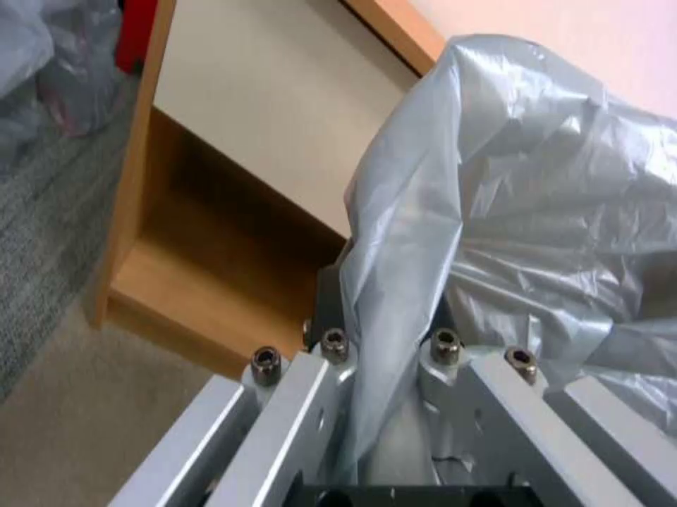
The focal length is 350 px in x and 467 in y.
Let me know the depth of the spot at (327,34). Report lengths in meters.
0.274 meters
How far does the camera sit from the spot at (7,417), in meters?
0.361 meters
From where this photo was taken, how far away is the spot at (227,280), in meters?
0.536 meters
